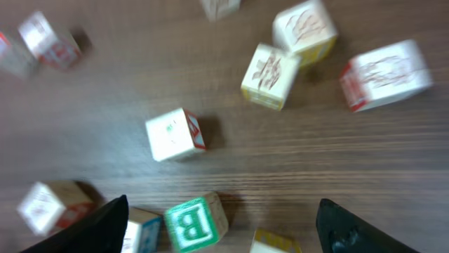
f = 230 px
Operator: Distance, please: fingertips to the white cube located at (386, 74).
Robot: 4.8 in
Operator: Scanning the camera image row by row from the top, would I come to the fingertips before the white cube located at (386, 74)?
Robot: no
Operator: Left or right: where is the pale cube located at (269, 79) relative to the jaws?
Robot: right
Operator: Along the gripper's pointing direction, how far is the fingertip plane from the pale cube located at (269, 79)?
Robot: 3.0 in
